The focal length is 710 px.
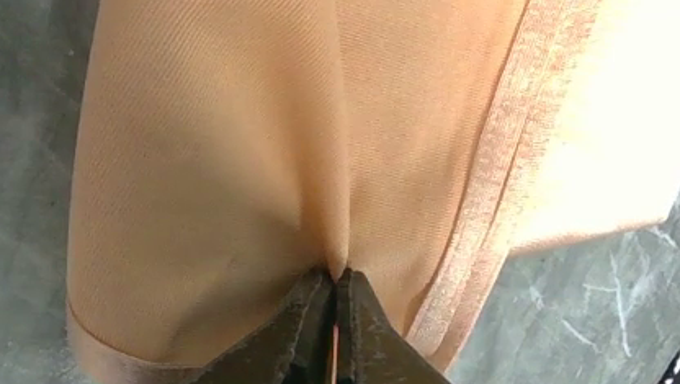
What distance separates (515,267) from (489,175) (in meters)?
0.042

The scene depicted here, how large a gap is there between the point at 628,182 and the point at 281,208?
10.3cm

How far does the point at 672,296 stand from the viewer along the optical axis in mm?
242

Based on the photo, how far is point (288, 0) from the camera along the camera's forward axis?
112mm

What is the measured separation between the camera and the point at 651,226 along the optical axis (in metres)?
0.203

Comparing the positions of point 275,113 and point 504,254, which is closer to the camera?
point 275,113

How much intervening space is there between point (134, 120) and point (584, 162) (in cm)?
11.0

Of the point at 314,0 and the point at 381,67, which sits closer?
the point at 314,0

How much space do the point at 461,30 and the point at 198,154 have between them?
61 millimetres

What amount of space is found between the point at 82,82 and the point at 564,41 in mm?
101

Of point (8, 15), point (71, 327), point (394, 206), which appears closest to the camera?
point (8, 15)

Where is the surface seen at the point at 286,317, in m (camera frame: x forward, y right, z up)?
(0.111, -0.008, -0.020)

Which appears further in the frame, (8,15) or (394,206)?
(394,206)

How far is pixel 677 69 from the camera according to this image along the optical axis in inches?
7.00

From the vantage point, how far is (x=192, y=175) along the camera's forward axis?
0.394ft

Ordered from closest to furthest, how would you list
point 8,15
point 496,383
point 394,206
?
point 8,15, point 394,206, point 496,383

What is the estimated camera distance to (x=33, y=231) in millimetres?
122

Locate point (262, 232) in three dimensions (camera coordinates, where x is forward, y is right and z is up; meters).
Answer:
(0.131, -0.014, -0.008)

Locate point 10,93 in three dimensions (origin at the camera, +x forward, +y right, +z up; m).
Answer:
(0.111, -0.051, 0.015)

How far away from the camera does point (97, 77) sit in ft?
0.367

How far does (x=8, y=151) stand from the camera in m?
0.114

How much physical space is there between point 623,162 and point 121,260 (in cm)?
12.7

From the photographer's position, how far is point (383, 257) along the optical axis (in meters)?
0.156
